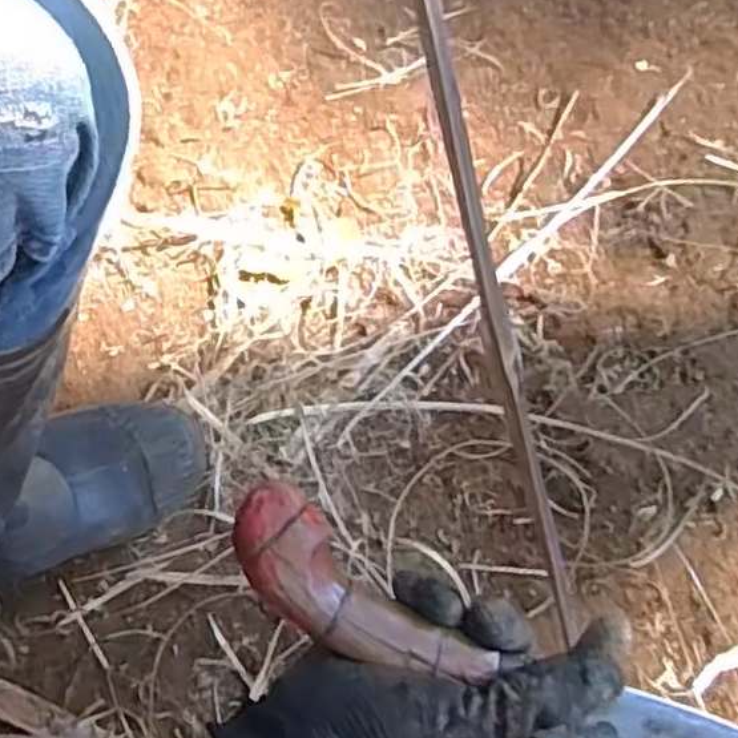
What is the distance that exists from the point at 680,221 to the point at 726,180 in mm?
58

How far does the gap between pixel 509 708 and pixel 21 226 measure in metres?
0.260

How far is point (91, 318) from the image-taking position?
66.8cm

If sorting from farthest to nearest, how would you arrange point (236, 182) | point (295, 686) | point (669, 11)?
point (669, 11)
point (236, 182)
point (295, 686)

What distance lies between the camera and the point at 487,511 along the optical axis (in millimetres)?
664

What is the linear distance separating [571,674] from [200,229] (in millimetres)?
465

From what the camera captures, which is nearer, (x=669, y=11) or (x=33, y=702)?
(x=33, y=702)

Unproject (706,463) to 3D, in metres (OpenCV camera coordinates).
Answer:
(0.241, 0.071, 0.694)

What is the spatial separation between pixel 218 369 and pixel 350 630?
0.321 metres

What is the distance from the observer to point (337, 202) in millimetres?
741

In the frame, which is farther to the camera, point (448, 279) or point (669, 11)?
point (669, 11)

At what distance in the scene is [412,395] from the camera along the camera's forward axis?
67.6cm

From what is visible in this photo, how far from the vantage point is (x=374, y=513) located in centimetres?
65.4

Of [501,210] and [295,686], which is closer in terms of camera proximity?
[295,686]

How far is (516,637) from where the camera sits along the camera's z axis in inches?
15.27

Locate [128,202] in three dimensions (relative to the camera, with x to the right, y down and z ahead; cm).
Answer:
(-20.5, -14.0, 70.8)

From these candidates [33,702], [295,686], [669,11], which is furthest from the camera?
[669,11]

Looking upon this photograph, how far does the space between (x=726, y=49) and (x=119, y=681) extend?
2.455ft

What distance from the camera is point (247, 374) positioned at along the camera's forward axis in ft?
2.145

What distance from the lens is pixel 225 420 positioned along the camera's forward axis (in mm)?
639

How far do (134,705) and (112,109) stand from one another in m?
0.425

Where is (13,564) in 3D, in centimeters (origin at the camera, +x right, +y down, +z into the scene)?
(-23.0, 12.6, 52.5)

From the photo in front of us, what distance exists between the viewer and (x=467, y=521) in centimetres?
65.9
